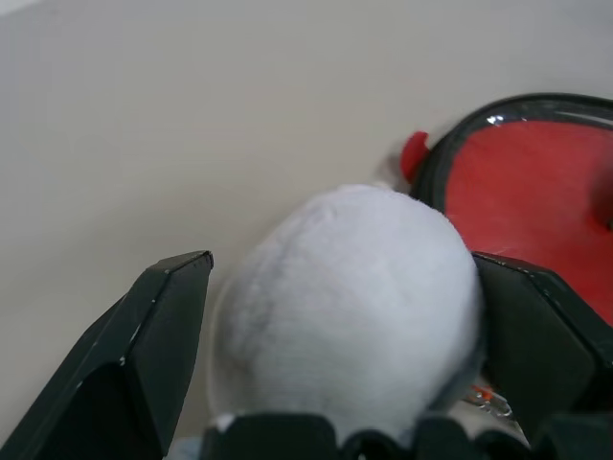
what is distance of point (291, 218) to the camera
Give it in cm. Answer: ~9.9 cm
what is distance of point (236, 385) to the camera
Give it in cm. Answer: ~7.8 cm
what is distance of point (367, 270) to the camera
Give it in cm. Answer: ~7.9 cm
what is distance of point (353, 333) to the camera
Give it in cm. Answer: ~7.4 cm
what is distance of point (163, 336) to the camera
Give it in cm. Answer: ~6.8 cm
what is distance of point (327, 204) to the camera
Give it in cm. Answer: ~9.6 cm
